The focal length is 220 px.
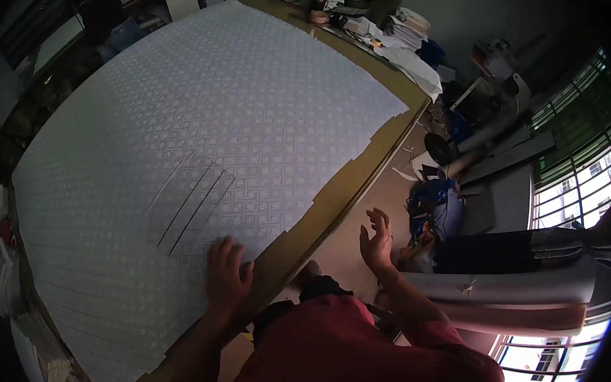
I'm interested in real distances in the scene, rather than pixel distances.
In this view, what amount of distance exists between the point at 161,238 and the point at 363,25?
132.0 centimetres

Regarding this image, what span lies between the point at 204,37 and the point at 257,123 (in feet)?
1.812

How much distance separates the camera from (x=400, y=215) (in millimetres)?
1661

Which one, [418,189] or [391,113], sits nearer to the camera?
[391,113]

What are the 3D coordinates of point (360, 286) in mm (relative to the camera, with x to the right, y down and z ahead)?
(372, 637, 1357)

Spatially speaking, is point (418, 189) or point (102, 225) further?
point (418, 189)

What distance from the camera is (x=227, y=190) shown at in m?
0.527

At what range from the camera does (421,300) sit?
1.169ft

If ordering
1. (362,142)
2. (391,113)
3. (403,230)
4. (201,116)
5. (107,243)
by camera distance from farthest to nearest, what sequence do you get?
(403,230) → (391,113) → (362,142) → (201,116) → (107,243)

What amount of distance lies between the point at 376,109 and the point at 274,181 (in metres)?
0.456

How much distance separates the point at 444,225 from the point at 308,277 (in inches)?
42.05

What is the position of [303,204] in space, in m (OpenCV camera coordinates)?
(-0.005, 0.033, 0.555)

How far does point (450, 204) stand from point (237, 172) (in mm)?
1637

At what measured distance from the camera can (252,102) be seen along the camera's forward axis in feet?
2.064

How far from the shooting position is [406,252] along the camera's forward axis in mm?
1558

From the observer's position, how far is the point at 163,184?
495 mm

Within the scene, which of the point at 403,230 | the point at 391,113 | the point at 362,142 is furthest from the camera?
the point at 403,230

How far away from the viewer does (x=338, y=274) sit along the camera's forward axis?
1.339 m

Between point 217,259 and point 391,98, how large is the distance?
802mm

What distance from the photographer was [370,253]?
0.475m

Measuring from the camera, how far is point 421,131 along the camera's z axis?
210.4 cm

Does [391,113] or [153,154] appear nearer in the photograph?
[153,154]

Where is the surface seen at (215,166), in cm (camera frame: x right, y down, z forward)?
(-23.3, -6.4, 53.9)
